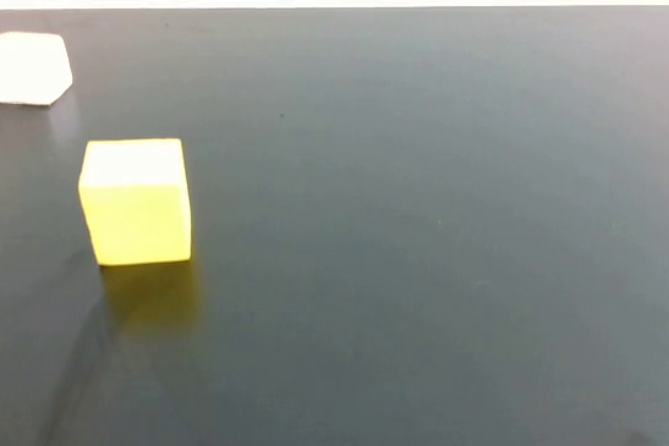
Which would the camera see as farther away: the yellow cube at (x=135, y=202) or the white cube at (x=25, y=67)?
the white cube
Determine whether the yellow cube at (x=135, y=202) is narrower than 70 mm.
yep
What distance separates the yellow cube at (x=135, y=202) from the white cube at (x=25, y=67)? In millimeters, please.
roughly 146 mm
